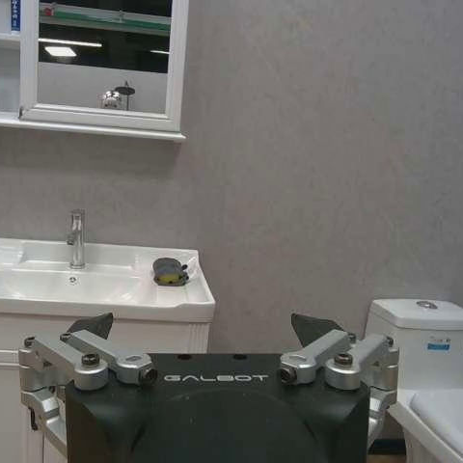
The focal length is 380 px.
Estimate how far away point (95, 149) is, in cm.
125.2
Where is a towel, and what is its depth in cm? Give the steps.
Location: (168, 271)
Opposite edges: (153, 272), (187, 272)
Span in pixels = 187 - 153 = 34 px
Physical span: about 10.3 cm
Depth = focal length * physical span / span in pixels = 380 * 10.3 / 34 = 115.1 cm
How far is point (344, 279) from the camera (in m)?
1.407
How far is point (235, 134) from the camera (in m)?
1.283
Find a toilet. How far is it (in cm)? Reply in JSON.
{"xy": [421, 333], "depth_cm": 127.1}
